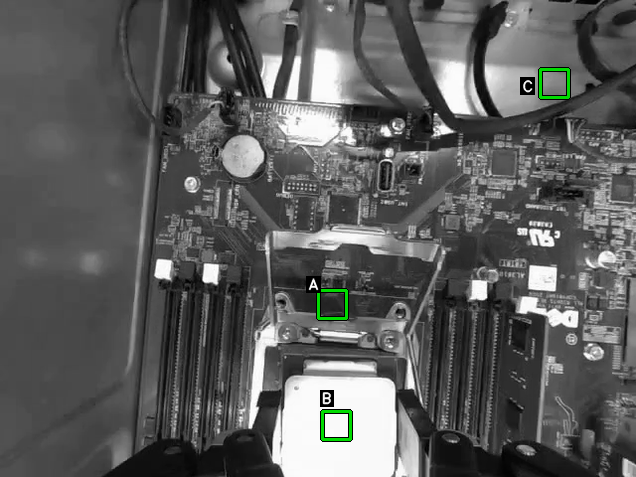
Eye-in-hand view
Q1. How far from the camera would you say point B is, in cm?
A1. 14.4 cm.

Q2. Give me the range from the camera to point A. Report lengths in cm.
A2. 19.1 cm.

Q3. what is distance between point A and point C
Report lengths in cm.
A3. 17.5 cm.

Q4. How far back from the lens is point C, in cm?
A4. 21.9 cm.

